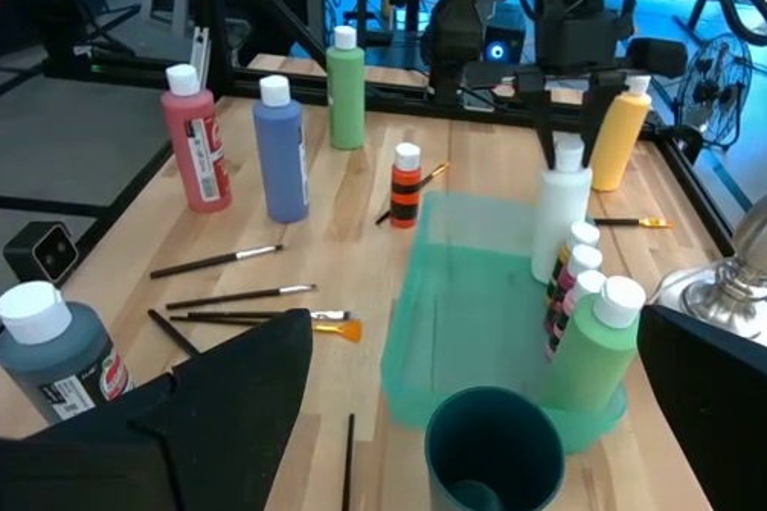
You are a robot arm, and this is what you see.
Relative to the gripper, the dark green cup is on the right.
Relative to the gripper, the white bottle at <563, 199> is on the right.
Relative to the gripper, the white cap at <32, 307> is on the left.
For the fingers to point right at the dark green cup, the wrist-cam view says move down.
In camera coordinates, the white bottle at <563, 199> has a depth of 18.2 in.
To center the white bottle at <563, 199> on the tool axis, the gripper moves 4.1 in to the right and 2.5 in down.
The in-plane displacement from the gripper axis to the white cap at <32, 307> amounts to 8.8 in to the left and 2.5 in down.
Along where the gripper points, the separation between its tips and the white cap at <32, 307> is 5.2 in.
